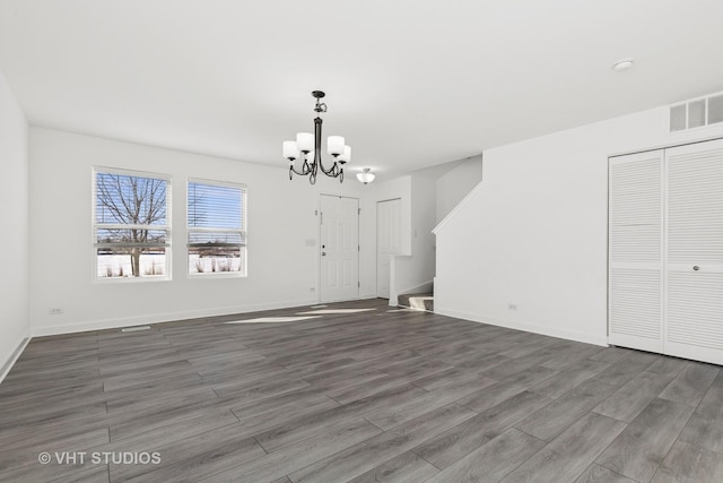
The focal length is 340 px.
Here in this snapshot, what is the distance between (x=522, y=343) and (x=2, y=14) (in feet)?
17.9

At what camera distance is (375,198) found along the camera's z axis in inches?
320

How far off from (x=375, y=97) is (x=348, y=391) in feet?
9.18

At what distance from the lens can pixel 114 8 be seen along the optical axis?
2203 mm

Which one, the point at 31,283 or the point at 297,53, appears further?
the point at 31,283

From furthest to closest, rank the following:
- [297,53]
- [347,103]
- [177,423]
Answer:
[347,103], [297,53], [177,423]

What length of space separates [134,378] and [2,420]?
0.85 m

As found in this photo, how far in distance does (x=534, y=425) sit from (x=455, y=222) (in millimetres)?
3890

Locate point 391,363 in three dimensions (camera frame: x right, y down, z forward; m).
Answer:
(0.30, 1.22, 3.43)

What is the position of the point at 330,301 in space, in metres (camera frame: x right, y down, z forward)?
(-0.67, 1.28, 7.34)

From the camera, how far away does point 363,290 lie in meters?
7.93

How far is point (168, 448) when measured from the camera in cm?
198

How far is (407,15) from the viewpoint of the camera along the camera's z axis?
7.43 feet

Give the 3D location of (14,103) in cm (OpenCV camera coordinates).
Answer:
(-357, -142, 352)

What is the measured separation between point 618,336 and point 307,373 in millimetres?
3612

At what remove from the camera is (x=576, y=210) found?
434 centimetres

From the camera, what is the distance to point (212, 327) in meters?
4.97

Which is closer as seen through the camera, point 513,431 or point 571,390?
point 513,431

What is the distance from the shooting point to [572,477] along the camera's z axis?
1741 millimetres

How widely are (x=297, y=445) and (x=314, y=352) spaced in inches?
70.8

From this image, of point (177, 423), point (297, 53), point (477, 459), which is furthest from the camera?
point (297, 53)

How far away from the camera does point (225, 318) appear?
5609mm

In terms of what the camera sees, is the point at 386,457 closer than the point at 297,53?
Yes
